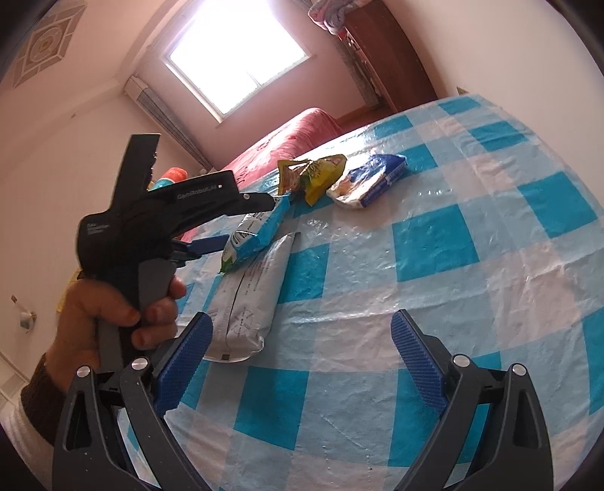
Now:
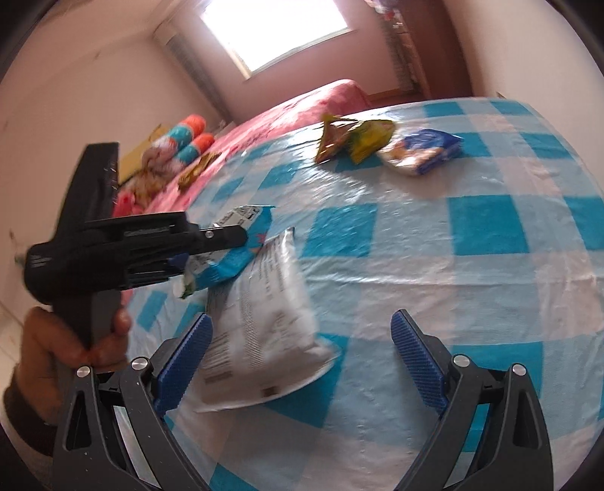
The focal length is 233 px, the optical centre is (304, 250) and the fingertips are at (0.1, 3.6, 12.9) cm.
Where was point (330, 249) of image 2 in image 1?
[289, 294]
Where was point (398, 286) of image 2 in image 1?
[347, 321]
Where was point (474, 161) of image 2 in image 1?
[420, 177]
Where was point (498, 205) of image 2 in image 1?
[444, 218]
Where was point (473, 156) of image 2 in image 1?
[418, 172]
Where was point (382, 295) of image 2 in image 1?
[334, 331]
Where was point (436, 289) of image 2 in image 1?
[381, 319]
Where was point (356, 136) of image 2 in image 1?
[307, 179]
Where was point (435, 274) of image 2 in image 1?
[380, 304]
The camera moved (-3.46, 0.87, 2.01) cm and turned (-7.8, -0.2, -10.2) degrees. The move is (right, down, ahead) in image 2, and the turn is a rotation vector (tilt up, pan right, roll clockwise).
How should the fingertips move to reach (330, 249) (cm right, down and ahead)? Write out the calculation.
Match in image 1: (289, 294)
Lens distortion: small
Without the rotation = (289, 294) rotated by (7.8, 0.2, 10.2) degrees = (285, 259)
Shift in x = 285 - 330 = -45 px
Pixels from centre = 285 - 304 = -19 px
Depth = (focal length × move right - pixels from centre × move ahead) / shift = (233 × (-3.46) - (-19) × 2.01) / (-45) = (-806.18 - (-38.19)) / (-45) = -767.99 / (-45) = 17.1 cm
Right of the camera = (x - centre x) × depth / focal length = (330 - 304) × 17.1 / 233 = 1.9 cm
Down from the camera = (y - centre y) × depth / focal length = (249 - 250) × 17.1 / 233 = -0.1 cm
Offset = (right, down, depth) - fingertips = (1.9, -0.1, 17.1) - (0.1, 3.6, 12.9) = (1.8, -3.7, 4.2) cm
Between the fingers? no
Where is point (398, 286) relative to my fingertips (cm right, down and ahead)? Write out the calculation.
Match in image 1: (347, 321)
Lens distortion: small
Without the rotation = (347, 321) rotated by (7.8, 0.2, 10.2) degrees = (336, 294)
Shift in x = 336 - 398 = -62 px
Pixels from centre = 336 - 304 = 32 px
Depth = (focal length × move right - pixels from centre × move ahead) / shift = (233 × (-3.46) - 32 × 2.01) / (-62) = (-806.18 - 64.32) / (-62) = -870.5 / (-62) = 14.0 cm
Right of the camera ≈ 6.0 cm
Down from the camera ≈ 2.3 cm
Offset = (right, down, depth) - fingertips = (6.0, 2.3, 14.0) - (0.1, 3.6, 12.9) = (5.9, -1.3, 1.1) cm
Between the fingers? no
